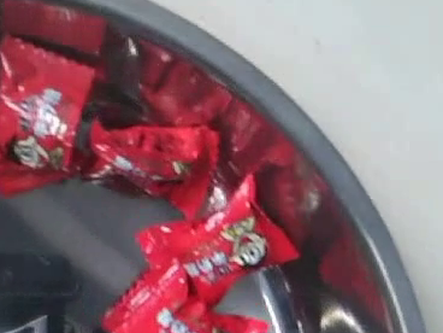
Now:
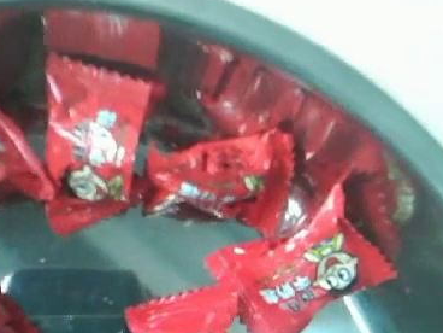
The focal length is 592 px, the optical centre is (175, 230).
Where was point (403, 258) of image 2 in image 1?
[306, 245]
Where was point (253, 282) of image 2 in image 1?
[178, 257]
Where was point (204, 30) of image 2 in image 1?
[144, 27]
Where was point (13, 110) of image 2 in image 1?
out of view
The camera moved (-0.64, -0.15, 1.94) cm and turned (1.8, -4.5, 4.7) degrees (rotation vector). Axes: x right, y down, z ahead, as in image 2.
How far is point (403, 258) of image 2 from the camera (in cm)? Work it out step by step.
Same point in image 1: (306, 245)
Lens distortion: small
Without the rotation = (306, 245) rotated by (-1.8, 4.5, -4.7) degrees = (357, 251)
Shift in x = 357 - 403 = -46 px
Pixels from centre = 357 - 175 = 182 px
Depth = (focal length * move right - pixels from centre * move ahead) / shift = (592 * (-0.64) - 182 * 1.94) / (-46) = (-378.88 - 353.08) / (-46) = -731.96 / (-46) = 15.9 cm
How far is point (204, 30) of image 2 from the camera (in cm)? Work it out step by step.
Same point in image 1: (144, 27)
Lens distortion: small
Without the rotation = (144, 27) rotated by (-1.8, 4.5, -4.7) degrees = (175, 49)
Shift in x = 175 - 204 = -29 px
Pixels from centre = 175 - 175 = 0 px
Depth = (focal length * move right - pixels from centre * move ahead) / shift = (592 * (-0.64) - 0 * 1.94) / (-29) = (-378.88 - 0) / (-29) = -378.88 / (-29) = 13.1 cm
